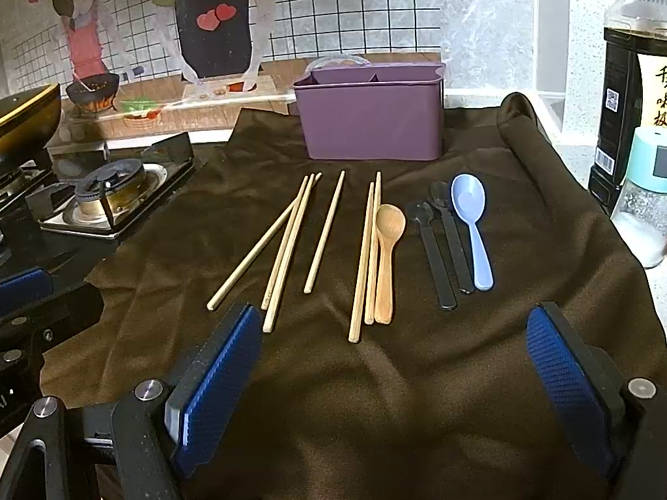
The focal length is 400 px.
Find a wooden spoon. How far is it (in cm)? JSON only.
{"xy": [391, 221], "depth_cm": 38.2}
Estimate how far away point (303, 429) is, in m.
0.199
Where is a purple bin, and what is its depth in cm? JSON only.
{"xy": [362, 112], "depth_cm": 48.0}
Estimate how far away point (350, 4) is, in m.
0.575
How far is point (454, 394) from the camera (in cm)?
21.8
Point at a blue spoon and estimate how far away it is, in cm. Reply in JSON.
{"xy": [467, 189], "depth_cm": 40.8}
